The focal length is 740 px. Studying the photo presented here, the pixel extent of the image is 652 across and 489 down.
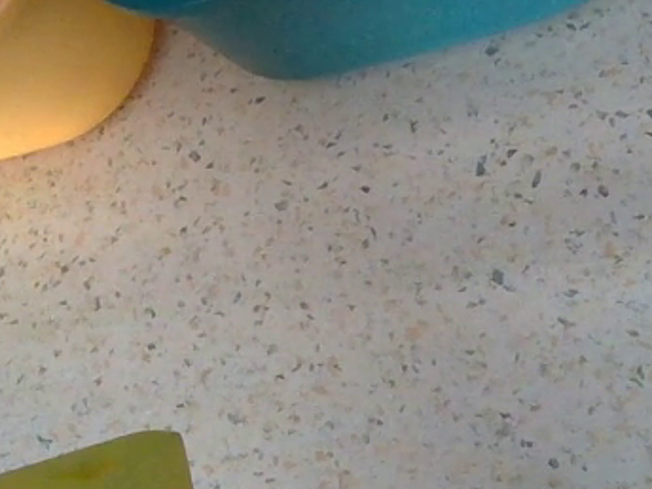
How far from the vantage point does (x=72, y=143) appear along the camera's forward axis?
28.0 centimetres

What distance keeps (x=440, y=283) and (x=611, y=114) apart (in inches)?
2.52

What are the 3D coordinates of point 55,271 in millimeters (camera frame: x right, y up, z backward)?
(-89, -9, -263)

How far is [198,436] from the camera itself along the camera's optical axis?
21.9cm

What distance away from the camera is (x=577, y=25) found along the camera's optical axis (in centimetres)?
19.9

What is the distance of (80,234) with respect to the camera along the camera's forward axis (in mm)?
263

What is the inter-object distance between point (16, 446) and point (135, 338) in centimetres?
5.2

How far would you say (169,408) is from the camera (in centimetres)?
22.6

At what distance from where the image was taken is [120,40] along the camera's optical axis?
0.786 ft

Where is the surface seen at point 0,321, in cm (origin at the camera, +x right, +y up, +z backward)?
(-10.8, -2.5, -26.8)

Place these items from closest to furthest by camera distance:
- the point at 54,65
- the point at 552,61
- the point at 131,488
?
the point at 131,488
the point at 552,61
the point at 54,65

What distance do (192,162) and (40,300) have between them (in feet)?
0.227

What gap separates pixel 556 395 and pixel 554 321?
18mm

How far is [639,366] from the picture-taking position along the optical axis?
0.553ft

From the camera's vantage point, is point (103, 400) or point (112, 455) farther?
point (103, 400)

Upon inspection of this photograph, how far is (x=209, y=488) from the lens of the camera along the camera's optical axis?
0.700ft

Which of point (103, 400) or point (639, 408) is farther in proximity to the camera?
point (103, 400)

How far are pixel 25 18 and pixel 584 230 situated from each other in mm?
159

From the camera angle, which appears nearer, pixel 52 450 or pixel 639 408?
pixel 639 408

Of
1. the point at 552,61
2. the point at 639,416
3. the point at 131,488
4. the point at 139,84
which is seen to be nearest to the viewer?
the point at 131,488

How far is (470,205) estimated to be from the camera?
199 mm

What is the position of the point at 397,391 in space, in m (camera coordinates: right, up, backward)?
(0.019, -0.038, -0.195)

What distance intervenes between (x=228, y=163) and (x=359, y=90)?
4.9cm
